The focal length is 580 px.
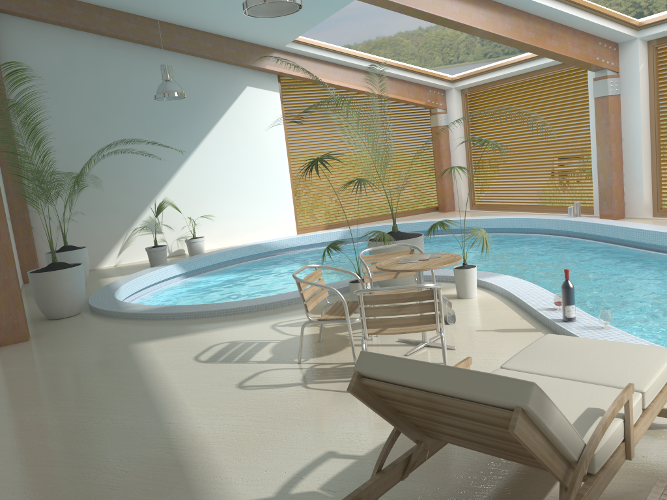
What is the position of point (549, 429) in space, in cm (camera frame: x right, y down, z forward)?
(67, 56, 180)

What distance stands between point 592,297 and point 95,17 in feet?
32.8

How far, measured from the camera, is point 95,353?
568cm

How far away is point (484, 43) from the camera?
1871 cm

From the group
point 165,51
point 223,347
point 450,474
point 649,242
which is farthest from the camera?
point 165,51

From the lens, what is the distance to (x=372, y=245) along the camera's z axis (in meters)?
6.61

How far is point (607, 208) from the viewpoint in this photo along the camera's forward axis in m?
10.4

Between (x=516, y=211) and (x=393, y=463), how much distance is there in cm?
1168

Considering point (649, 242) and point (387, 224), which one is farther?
point (387, 224)

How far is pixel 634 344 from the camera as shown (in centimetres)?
312

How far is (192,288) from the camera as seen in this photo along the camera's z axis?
9907mm

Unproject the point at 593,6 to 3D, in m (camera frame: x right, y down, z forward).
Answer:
(4.06, -3.79, 9.01)

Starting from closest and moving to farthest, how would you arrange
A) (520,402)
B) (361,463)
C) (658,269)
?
(520,402) → (361,463) → (658,269)

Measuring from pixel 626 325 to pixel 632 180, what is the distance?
565 centimetres

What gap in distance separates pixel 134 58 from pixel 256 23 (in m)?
2.67

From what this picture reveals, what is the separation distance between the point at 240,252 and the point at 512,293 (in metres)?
7.17

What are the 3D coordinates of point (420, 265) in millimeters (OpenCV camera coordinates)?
(675, 124, 4483)

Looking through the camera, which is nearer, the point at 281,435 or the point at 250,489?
the point at 250,489

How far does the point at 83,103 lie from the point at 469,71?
8499 millimetres

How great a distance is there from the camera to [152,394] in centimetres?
440

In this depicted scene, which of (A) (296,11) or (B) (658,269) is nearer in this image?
(A) (296,11)

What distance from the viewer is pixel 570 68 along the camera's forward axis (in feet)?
37.0

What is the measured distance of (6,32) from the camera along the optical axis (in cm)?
1065
